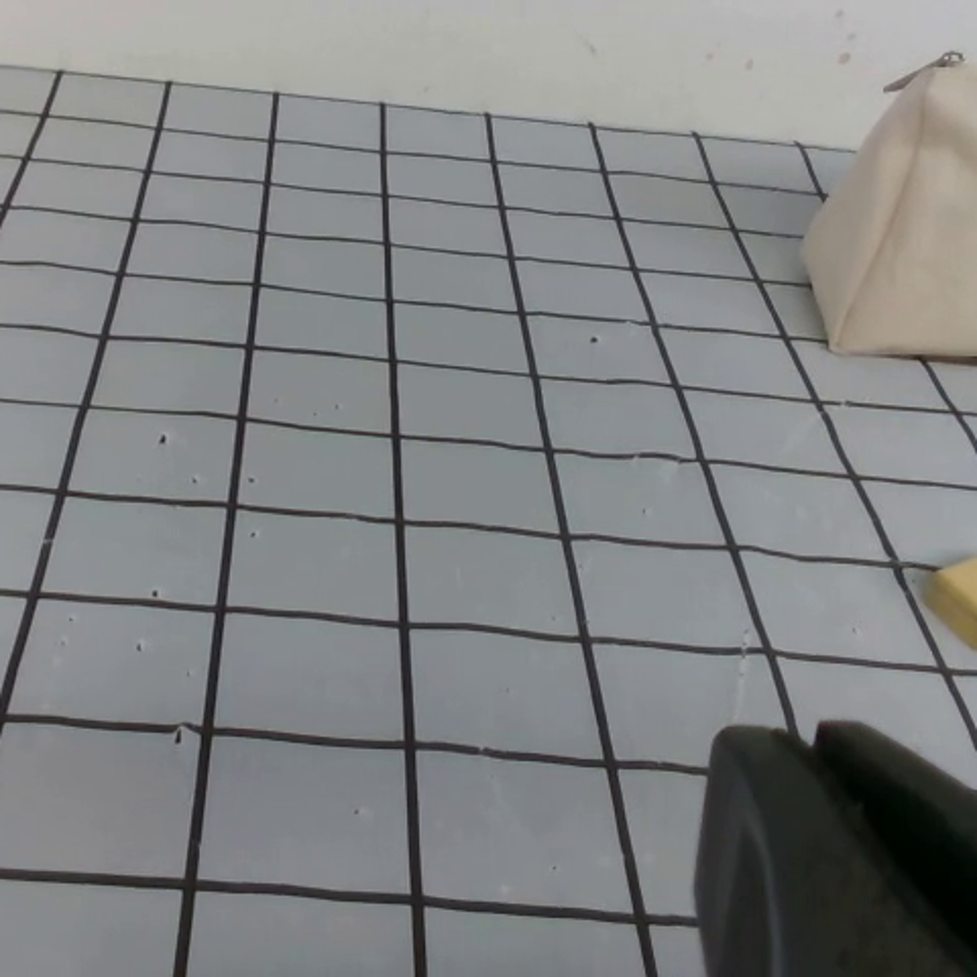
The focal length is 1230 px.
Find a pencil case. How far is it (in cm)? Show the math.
Location: (898, 224)
Edge pixels: (890, 106), (890, 355)
Apparent span = 355 - 106 = 249 px
True span: about 8.6 cm
Distance = focal length * true span / apparent span = 1230 * 8.6 / 249 = 42.5 cm
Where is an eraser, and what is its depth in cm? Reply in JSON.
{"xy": [961, 597], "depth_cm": 34.8}
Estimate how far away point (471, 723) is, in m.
0.305
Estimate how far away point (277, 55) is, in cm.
56.8
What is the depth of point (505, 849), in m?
0.279
